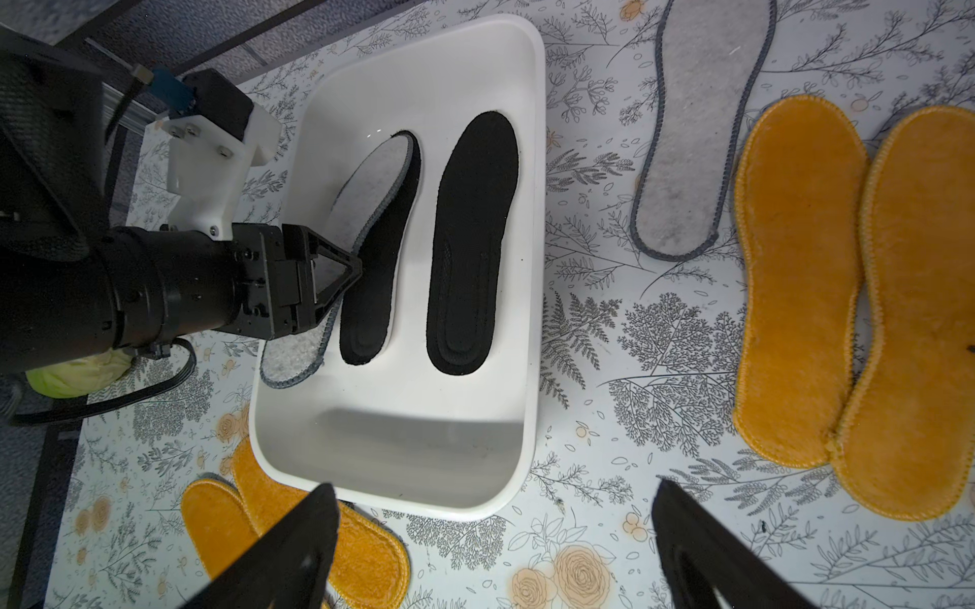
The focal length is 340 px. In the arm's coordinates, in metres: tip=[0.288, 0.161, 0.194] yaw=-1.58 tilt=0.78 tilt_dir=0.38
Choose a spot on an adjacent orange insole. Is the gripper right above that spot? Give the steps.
Adjacent orange insole: pixel (804, 157)
Spot straight below the gripper: (577, 436)
Gap right in the picture ~ 0.164 m
Gap up in the picture ~ 0.180 m
Picture right, in the arm's axes = (cos(yaw), sin(yaw)) = (cos(-1.58), sin(-1.58)) = (-0.009, -1.000)
Picture up, in the arm's axes = (-sin(yaw), cos(yaw)) = (1.000, -0.009)
Move = gap right * picture right + gap up * picture up = 0.164 * (-0.009, -1.000) + 0.180 * (1.000, -0.009) = (0.179, -0.166) m
New position = tip + move = (0.288, 0.161) + (0.179, -0.166) = (0.467, -0.005) m
Length of the move = sqrt(0.179**2 + (-0.166)**2) = 0.244 m
Lined up (within 0.02 m)? 0.244 >= 0.02, so no
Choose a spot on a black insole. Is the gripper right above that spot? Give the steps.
Black insole: pixel (479, 182)
Spot straight below the gripper: (577, 436)
Gap right in the picture ~ -0.076 m
Gap up in the picture ~ 0.208 m
Picture right, in the arm's axes = (cos(yaw), sin(yaw)) = (cos(-1.58), sin(-1.58)) = (-0.009, -1.000)
Picture up, in the arm's axes = (-sin(yaw), cos(yaw)) = (1.000, -0.009)
Move = gap right * picture right + gap up * picture up = -0.076 * (-0.009, -1.000) + 0.208 * (1.000, -0.009) = (0.209, 0.074) m
New position = tip + move = (0.288, 0.161) + (0.209, 0.074) = (0.497, 0.235) m
Length of the move = sqrt(0.209**2 + 0.074**2) = 0.222 m
Lined up (within 0.02 m)? 0.222 >= 0.02, so no
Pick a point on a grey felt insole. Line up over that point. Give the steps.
Grey felt insole: pixel (712, 36)
Spot straight below the gripper: (577, 436)
Gap right in the picture ~ 0.124 m
Gap up in the picture ~ 0.294 m
Picture right, in the arm's axes = (cos(yaw), sin(yaw)) = (cos(-1.58), sin(-1.58)) = (-0.009, -1.000)
Picture up, in the arm's axes = (-sin(yaw), cos(yaw)) = (1.000, -0.009)
Move = gap right * picture right + gap up * picture up = 0.124 * (-0.009, -1.000) + 0.294 * (1.000, -0.009) = (0.293, -0.127) m
New position = tip + move = (0.288, 0.161) + (0.293, -0.127) = (0.581, 0.034) m
Length of the move = sqrt(0.293**2 + (-0.127)**2) = 0.319 m
Lined up already (within 0.02 m)? 0.319 >= 0.02, so no
